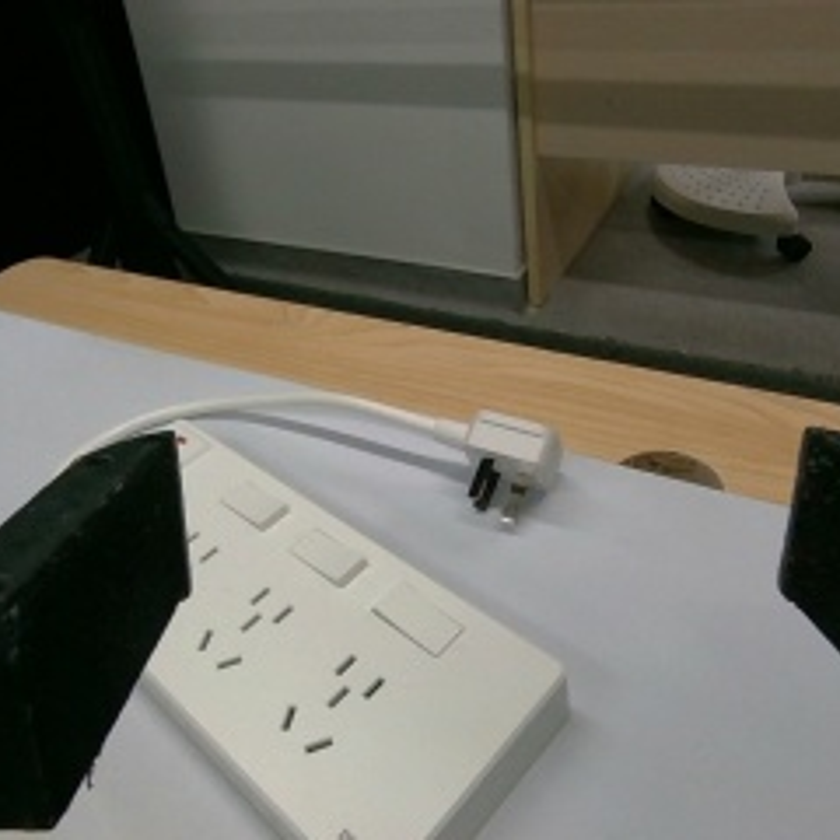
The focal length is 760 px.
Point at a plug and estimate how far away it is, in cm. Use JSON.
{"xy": [516, 449], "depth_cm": 29.6}
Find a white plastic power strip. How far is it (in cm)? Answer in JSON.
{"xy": [365, 701], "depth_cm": 22.8}
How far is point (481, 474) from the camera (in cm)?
30.6
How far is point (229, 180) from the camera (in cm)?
174.8
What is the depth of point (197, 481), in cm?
31.6
